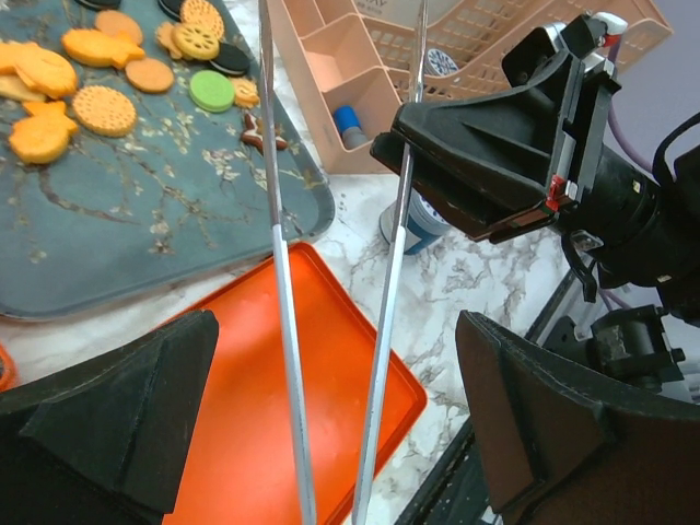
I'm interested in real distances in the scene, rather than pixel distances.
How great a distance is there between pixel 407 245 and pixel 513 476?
393mm

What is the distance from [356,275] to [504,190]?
0.257 meters

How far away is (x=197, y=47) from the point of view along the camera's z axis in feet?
1.395

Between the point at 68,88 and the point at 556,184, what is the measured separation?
36.3 centimetres

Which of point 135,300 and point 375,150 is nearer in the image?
point 375,150

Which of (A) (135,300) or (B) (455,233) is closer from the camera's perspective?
(A) (135,300)

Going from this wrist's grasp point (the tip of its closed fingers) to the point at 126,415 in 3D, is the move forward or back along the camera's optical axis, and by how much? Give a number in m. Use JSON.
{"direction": "back", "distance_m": 0.057}

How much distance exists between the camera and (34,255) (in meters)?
0.299

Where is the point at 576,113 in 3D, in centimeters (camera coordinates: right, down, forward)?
(12.4, -8.6, 23.6)

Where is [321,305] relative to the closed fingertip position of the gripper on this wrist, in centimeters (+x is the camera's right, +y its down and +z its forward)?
(-2.4, 1.7, 26.0)

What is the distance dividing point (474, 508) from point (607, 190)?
0.319 meters

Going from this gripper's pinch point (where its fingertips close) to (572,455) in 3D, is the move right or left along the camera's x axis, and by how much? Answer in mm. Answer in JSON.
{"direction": "right", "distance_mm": 44}

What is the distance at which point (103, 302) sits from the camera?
0.992 ft

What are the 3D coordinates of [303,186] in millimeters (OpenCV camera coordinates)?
(-53, -86, 457)

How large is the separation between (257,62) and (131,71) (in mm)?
146

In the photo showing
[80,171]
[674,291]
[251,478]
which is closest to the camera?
[674,291]

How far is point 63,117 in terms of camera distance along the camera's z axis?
0.333 metres

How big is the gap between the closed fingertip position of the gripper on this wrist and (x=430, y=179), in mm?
111

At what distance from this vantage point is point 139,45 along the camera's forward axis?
0.415 m

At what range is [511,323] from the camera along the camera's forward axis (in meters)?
0.551

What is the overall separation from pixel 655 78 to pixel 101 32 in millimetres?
678

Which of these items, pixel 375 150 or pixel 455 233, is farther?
pixel 455 233

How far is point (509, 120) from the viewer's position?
224 mm

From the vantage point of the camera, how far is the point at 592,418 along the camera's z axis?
0.219 ft

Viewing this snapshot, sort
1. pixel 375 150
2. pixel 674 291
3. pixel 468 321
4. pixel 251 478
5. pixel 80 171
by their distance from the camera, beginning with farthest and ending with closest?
pixel 80 171
pixel 251 478
pixel 674 291
pixel 375 150
pixel 468 321

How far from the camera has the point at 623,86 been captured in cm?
61.0

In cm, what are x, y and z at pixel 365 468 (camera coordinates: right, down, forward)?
(0.5, 7.7, 16.5)
